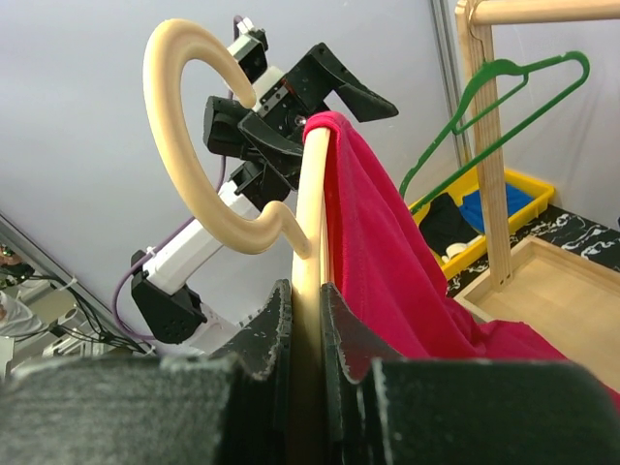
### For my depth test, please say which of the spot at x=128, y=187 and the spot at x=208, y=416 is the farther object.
spot at x=128, y=187

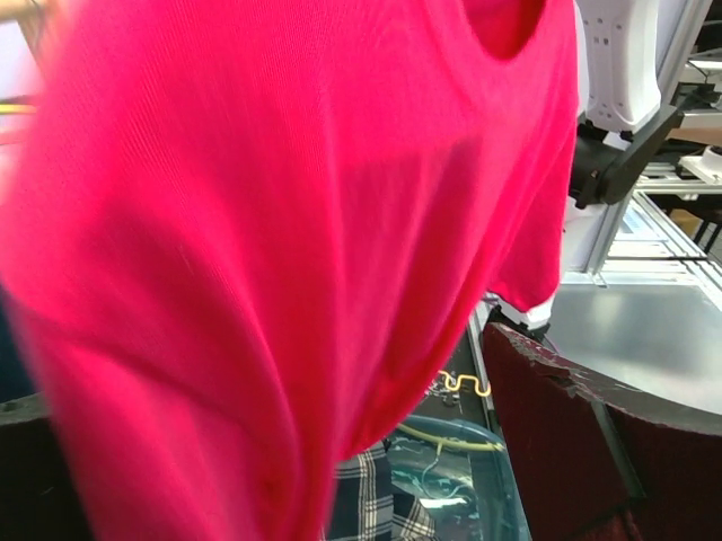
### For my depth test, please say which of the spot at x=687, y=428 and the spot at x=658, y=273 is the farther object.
spot at x=658, y=273

